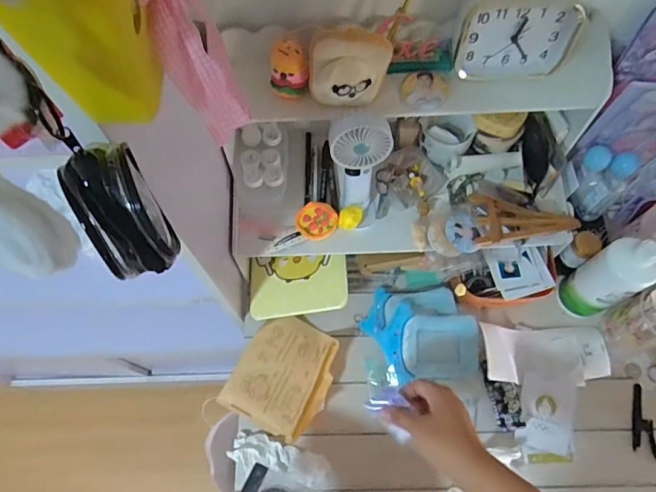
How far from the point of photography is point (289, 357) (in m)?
0.667

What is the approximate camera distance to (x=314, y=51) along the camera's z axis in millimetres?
484

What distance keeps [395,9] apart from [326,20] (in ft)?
0.269

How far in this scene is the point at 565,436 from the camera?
24.03 inches

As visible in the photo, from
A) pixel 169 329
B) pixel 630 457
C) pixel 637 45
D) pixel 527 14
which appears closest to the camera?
pixel 527 14

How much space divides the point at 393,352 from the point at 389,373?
2.9 cm

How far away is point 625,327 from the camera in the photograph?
0.614 metres

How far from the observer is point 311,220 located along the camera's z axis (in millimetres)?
632

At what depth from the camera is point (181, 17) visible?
235 millimetres

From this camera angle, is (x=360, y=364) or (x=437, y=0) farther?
(x=360, y=364)

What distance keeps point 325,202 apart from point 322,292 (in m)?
0.130

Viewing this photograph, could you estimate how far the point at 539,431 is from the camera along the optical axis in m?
0.617

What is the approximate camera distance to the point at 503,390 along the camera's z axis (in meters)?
0.614

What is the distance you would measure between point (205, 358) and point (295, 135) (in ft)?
2.652

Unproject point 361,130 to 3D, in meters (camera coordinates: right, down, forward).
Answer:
(0.039, -0.132, 0.520)

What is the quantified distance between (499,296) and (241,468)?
0.420m

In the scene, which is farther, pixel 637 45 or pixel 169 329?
pixel 169 329

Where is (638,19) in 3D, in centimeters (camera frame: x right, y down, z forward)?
(39.2, -28.7, 57.2)

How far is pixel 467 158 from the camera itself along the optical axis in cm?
67.6

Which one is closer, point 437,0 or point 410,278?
point 437,0

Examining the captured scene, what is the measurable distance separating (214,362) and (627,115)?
3.621 ft

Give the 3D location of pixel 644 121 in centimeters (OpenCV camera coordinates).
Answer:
(40.8, -16.0, 58.3)

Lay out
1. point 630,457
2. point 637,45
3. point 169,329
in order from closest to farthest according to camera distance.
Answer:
point 637,45 < point 630,457 < point 169,329
